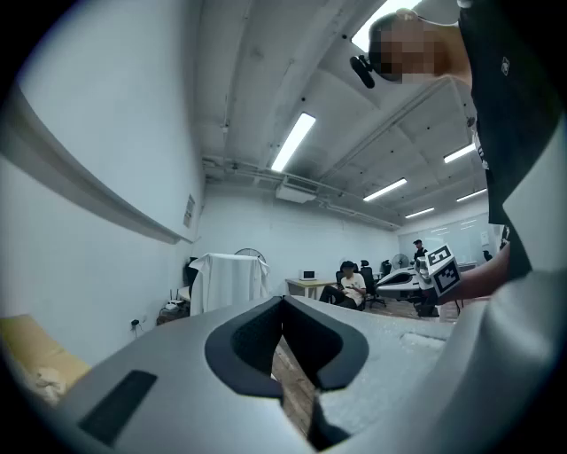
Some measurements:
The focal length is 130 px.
1. Work out how far the spot at pixel (192, 216) is from the camera's viewpoint.
[a] 21.7 feet [b] 7.8 feet [c] 15.4 feet [d] 11.0 feet
b
2. Is the camera closer to the spot at pixel (316, 194) than to the spot at pixel (359, 238)?
[a] No [b] Yes
b
3. From where this photo was taken, how far away is the spot at pixel (315, 196)?
[a] 23.7 feet [b] 2.6 feet [c] 5.4 feet [d] 11.3 feet
d
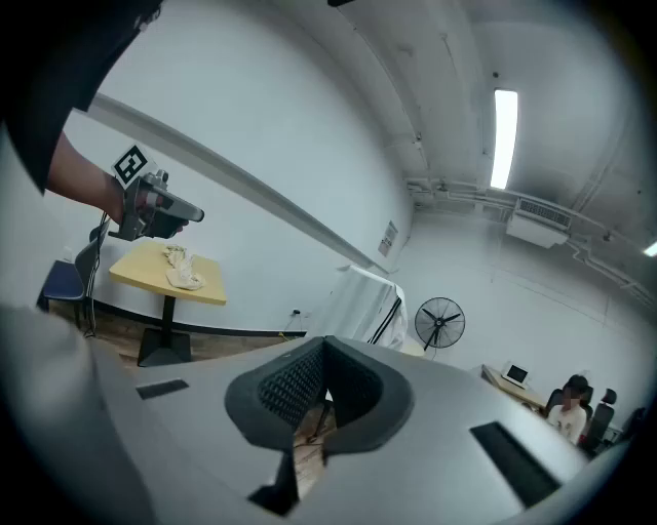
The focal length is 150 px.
4. Work out how far the spot at pixel (310, 267) is from the camera's viewpoint.
[a] 2.1 feet [b] 3.6 feet [c] 6.0 feet
c
5. Is the camera closer to the spot at pixel (390, 147) than to the spot at pixel (335, 209)?
[a] No [b] Yes
a
6. From where this photo was taken, how far away is the spot at pixel (321, 229)?
[a] 11.8 feet [b] 5.8 feet
b
